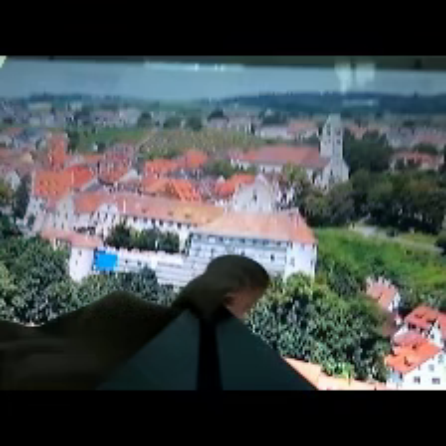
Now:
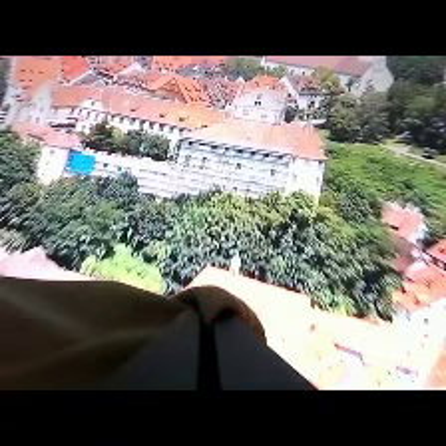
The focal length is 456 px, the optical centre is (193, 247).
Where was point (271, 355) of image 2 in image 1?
on the gripper
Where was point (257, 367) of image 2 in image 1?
on the gripper
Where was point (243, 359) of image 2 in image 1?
on the gripper
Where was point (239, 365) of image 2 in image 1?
on the gripper
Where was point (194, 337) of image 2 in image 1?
on the gripper
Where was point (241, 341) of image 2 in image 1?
on the gripper
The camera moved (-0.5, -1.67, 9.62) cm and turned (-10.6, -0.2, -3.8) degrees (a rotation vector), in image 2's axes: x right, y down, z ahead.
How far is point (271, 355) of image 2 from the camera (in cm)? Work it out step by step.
In image 1: it moves with the camera, so can't triangulate
Depth ≈ 11.9 cm
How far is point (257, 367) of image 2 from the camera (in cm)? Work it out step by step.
In image 1: it moves with the camera, so can't triangulate
Depth ≈ 11.2 cm
